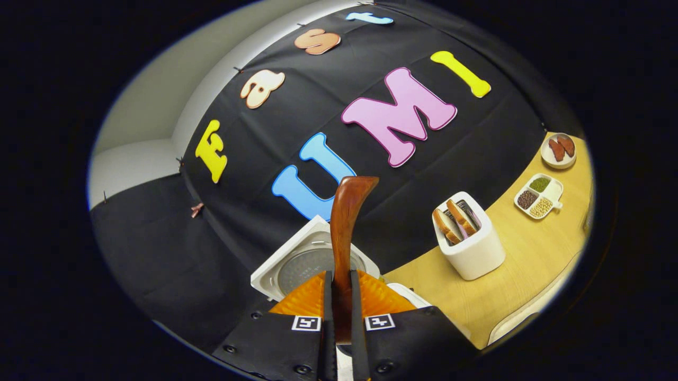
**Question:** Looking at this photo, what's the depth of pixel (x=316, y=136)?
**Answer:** 23.0 in.

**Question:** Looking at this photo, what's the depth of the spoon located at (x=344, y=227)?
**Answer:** 4.4 in.

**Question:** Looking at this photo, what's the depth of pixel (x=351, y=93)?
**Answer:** 20.3 in.

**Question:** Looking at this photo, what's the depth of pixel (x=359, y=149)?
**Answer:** 22.5 in.

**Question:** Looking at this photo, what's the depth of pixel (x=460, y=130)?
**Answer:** 18.0 in.

